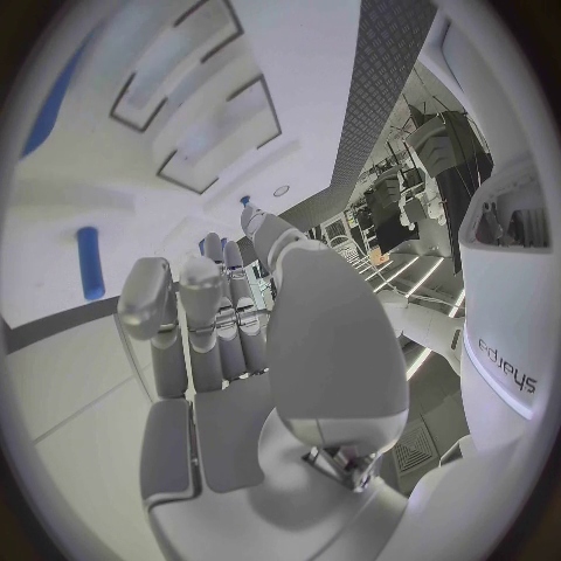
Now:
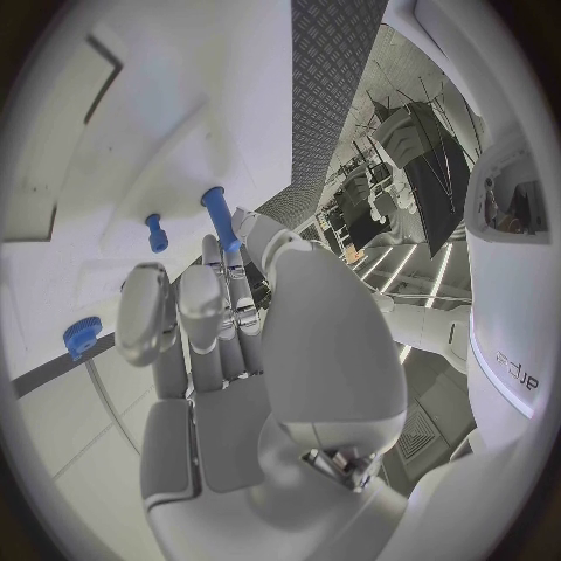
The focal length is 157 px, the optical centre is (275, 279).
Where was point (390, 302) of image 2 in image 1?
[404, 300]
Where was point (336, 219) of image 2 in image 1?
[364, 218]
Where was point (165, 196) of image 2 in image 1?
[253, 183]
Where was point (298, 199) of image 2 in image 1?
[332, 195]
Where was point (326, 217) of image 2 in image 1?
[354, 215]
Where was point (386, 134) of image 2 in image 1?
[420, 140]
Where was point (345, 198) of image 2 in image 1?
[375, 198]
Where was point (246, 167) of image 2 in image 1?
[302, 171]
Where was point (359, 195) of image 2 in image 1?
[389, 197]
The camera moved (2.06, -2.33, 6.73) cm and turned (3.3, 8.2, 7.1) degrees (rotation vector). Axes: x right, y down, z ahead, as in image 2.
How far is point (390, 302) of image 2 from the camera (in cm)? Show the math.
In image 1: (404, 300)
Lens distortion: too large to triangulate
Depth by eye ≈ 35.0 cm
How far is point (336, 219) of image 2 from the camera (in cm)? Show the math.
In image 1: (364, 218)
Lens distortion: too large to triangulate
Depth by eye ≈ 254.9 cm
